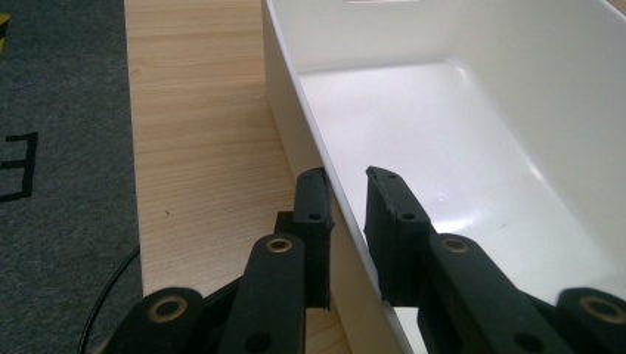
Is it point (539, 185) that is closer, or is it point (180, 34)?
point (539, 185)

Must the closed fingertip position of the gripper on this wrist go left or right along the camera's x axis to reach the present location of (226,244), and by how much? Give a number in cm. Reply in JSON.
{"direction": "left", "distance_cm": 5.8}

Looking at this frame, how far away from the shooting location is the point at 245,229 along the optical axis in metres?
0.185

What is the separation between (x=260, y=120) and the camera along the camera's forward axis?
0.739 ft

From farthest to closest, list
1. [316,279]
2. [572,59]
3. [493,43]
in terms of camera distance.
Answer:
1. [493,43]
2. [572,59]
3. [316,279]

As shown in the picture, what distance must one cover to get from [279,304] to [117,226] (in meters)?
0.861

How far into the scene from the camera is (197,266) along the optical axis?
170 millimetres

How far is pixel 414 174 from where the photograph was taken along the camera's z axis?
21.9 centimetres

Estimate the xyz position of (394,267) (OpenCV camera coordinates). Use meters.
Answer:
(0.020, 0.022, 0.077)

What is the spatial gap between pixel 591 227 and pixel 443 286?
0.217 meters

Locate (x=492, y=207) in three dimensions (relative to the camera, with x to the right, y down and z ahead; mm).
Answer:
(120, 20, 215)

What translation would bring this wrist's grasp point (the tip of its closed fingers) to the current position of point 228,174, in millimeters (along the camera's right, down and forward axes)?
(-63, -9, 86)

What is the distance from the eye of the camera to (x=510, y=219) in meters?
0.212

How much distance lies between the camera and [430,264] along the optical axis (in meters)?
0.071

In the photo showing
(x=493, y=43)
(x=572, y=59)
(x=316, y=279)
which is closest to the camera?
(x=316, y=279)

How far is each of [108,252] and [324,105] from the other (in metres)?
0.731

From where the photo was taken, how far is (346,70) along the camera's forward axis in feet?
0.863

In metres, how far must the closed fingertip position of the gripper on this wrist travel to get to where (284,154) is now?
0.107

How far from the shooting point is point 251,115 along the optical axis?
22.6cm

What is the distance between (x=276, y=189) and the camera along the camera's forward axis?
200mm

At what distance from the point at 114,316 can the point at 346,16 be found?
758mm

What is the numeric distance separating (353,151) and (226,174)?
8.6cm

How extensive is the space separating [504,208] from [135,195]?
839 millimetres

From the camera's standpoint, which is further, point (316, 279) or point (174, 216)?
point (174, 216)

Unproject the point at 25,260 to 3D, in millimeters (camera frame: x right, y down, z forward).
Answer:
(-636, 185, 702)

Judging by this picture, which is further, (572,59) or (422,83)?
(422,83)

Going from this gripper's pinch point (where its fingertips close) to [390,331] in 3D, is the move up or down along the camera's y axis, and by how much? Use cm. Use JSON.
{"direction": "down", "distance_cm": 3.0}
